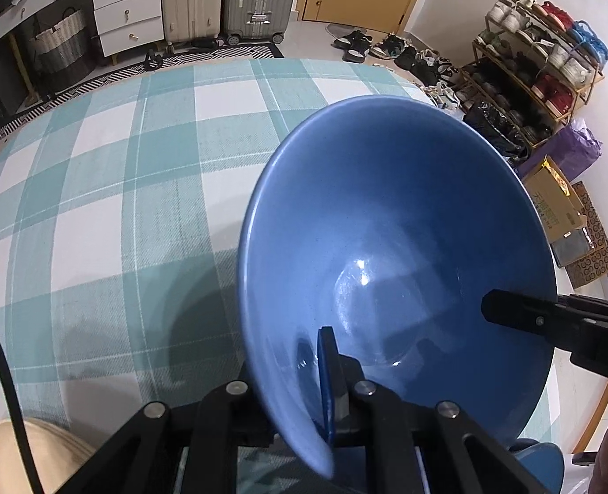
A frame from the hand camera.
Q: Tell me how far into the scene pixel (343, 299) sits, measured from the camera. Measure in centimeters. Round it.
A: 15 cm
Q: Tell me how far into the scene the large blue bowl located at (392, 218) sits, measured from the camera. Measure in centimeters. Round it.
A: 16 cm
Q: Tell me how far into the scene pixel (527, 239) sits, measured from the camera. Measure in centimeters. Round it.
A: 13 cm
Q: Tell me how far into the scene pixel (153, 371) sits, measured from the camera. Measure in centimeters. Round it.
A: 15 cm
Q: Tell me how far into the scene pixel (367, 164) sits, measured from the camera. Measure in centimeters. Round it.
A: 13 cm
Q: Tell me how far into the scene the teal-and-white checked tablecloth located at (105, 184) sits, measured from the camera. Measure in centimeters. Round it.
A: 20 cm
